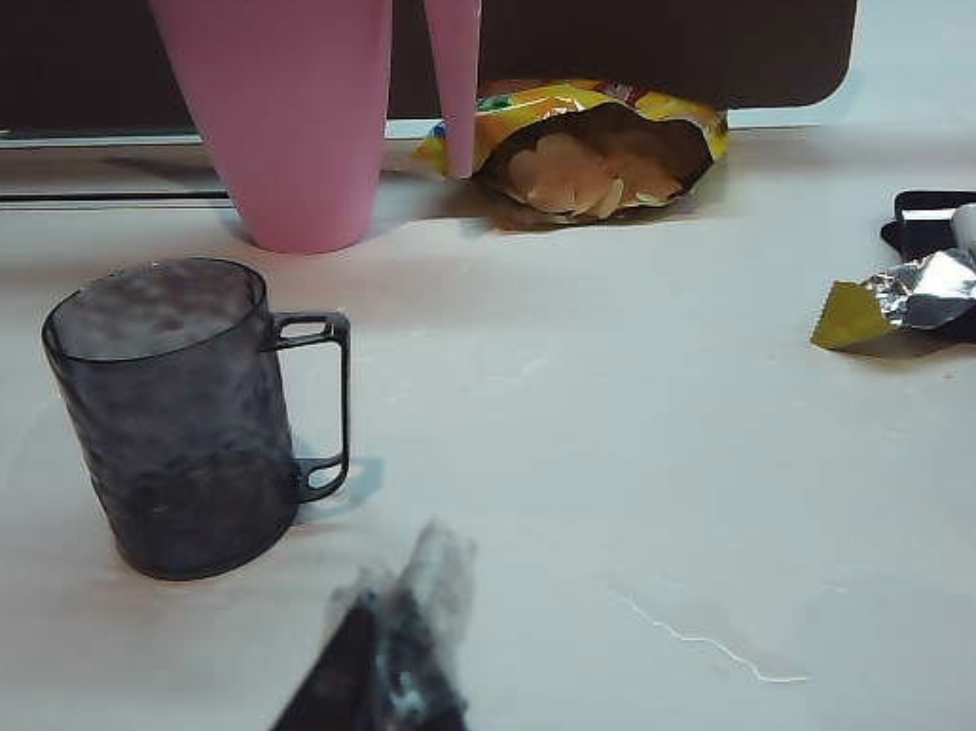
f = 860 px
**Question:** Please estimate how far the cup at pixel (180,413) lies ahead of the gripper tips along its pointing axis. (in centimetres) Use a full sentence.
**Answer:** The remaining forward travel before the fingers are even with the cup at pixel (180,413) is 16 centimeters.

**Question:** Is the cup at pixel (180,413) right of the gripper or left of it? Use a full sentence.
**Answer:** Compared with the jaws, the cup at pixel (180,413) is off to the left.

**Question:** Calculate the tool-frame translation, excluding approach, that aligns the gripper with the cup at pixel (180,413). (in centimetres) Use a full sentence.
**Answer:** Aligning the claw with the cup at pixel (180,413) in the end effector's frame takes 9 centimeters left and 11 centimeters down.

